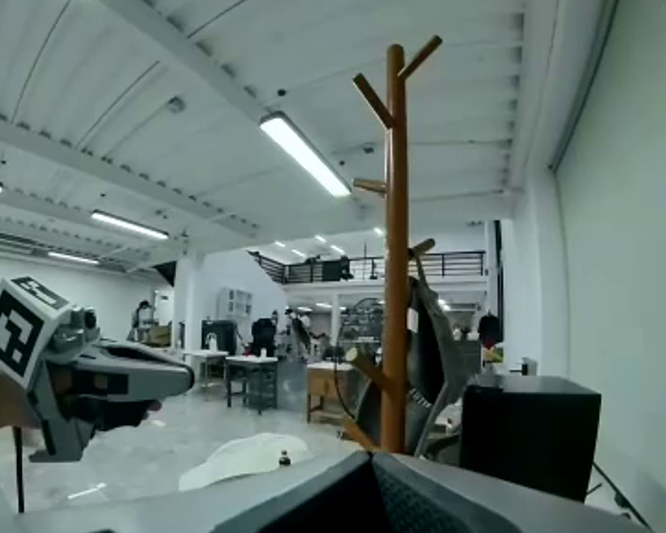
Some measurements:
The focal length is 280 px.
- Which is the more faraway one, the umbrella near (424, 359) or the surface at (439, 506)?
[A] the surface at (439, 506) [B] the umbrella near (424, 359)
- [B]
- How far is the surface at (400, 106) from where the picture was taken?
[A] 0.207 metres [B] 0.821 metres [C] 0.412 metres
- [C]
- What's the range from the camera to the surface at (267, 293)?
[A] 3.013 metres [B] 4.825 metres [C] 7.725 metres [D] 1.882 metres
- [B]
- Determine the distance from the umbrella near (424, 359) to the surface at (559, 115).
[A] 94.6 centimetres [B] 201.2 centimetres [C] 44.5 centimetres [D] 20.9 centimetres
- [B]
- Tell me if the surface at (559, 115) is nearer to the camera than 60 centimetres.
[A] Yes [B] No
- [B]
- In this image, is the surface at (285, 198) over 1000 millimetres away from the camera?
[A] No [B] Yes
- [B]
